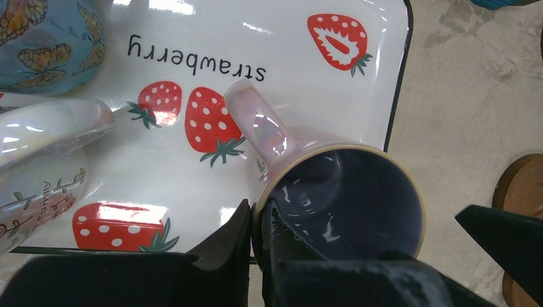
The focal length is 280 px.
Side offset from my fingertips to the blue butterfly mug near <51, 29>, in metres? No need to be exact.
left: 0.10 m
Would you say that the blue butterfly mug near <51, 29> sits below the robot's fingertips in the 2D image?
no
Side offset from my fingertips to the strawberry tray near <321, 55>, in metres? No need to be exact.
right: 0.05 m
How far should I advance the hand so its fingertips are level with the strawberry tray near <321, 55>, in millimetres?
147 mm
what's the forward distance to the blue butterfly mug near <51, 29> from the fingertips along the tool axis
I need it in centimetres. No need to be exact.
5 cm
